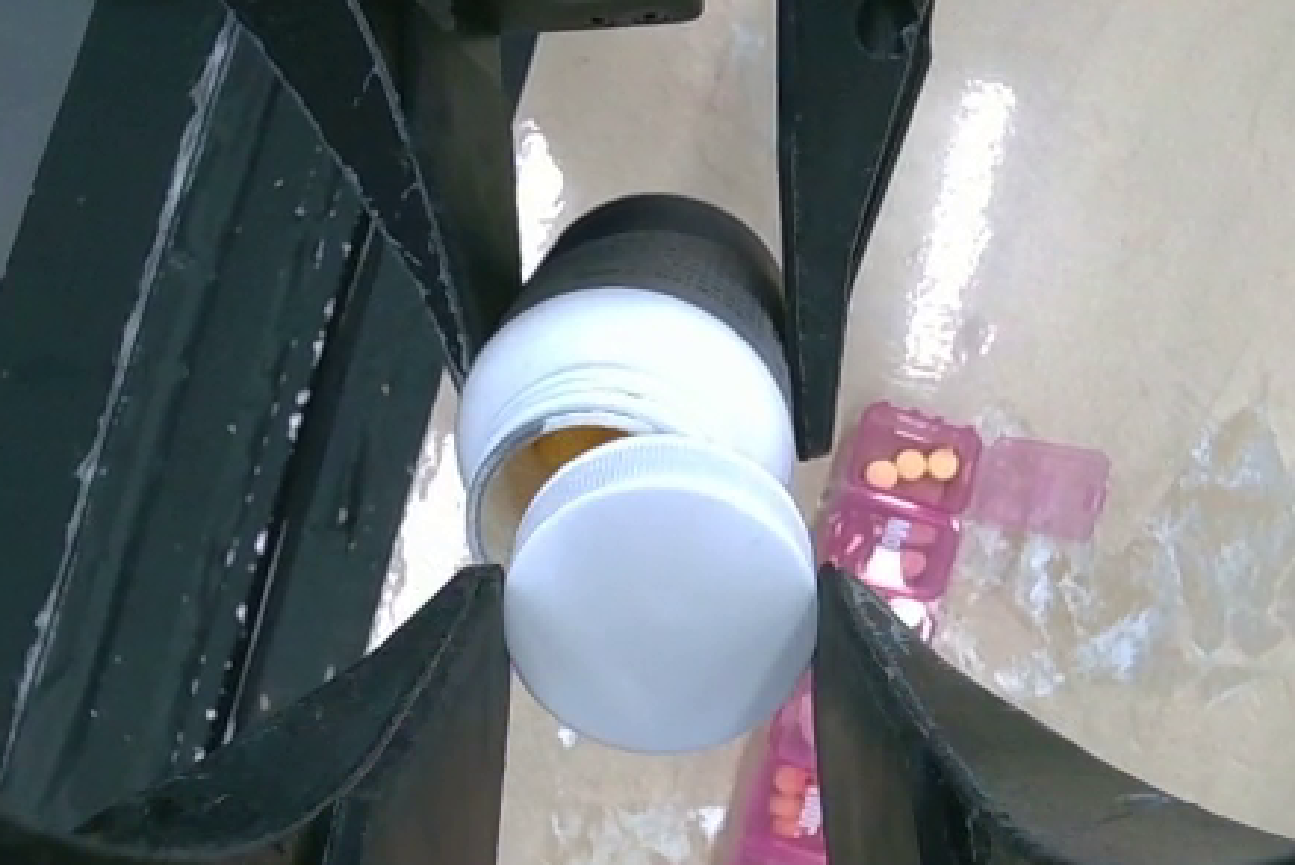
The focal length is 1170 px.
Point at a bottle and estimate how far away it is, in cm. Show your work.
Pixel: (623, 429)
Edge pixels: (469, 496), (791, 457)
Size in pixels = √((791 − 469)² + (496 − 457)²) = 324 px
Real size ≈ 4.6 cm
Distance = focal length × real size ÷ size in pixels = 1170 × 4.6 ÷ 324 = 16.6 cm
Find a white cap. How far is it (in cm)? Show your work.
Pixel: (662, 577)
Edge pixels: (660, 435), (660, 751)
Size in pixels = 751 − 435 = 316 px
Real size ≈ 4.0 cm
Distance = focal length × real size ÷ size in pixels = 1170 × 4.0 ÷ 316 = 14.8 cm
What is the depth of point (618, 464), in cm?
13.8
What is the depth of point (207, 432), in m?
0.382
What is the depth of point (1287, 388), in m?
0.386
